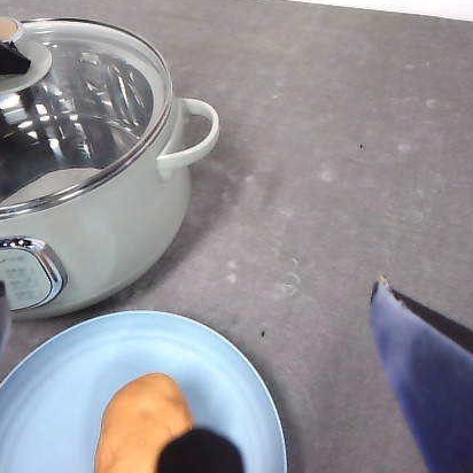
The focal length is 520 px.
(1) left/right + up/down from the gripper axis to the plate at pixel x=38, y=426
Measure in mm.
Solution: Left 104 mm / down 202 mm.
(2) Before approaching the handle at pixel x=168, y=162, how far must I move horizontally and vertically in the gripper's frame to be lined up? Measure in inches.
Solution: Left 0.6 in / down 1.5 in.
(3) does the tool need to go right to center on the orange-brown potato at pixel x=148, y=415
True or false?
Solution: False.
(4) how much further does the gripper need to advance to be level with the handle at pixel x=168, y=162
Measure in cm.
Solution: ~23.4 cm.
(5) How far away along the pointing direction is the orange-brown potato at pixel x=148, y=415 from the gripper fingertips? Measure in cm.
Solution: ~11.8 cm.
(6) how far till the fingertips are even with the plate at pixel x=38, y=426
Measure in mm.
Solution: ~158 mm.
